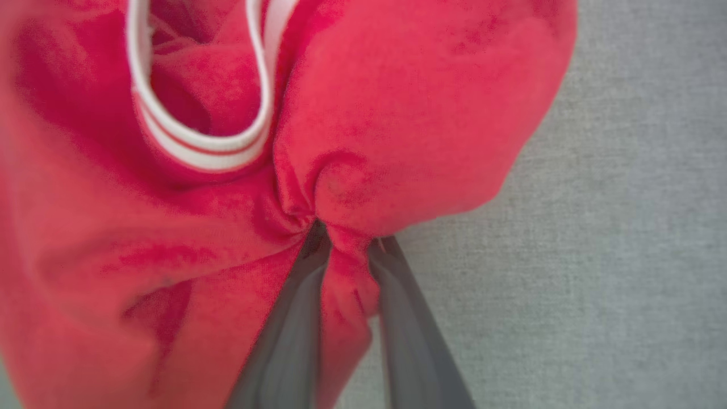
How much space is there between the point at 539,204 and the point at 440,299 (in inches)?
2.00

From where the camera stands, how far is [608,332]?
0.095m

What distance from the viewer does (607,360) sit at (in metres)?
0.095

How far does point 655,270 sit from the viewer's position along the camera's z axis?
0.094 m

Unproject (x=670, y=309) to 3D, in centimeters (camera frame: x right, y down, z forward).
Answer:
(10.9, 4.1, 9.2)

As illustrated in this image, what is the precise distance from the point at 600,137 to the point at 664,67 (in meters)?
0.037

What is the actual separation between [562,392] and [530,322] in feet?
0.093

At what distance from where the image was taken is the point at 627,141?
0.322ft

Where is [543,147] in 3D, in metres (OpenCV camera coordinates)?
(0.067, -0.017, 0.103)

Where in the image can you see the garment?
(397, 114)

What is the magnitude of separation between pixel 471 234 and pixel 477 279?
17 millimetres

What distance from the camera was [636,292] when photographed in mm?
94

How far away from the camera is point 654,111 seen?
0.098 m

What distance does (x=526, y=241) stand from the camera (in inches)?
3.99

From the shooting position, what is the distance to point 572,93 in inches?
4.04
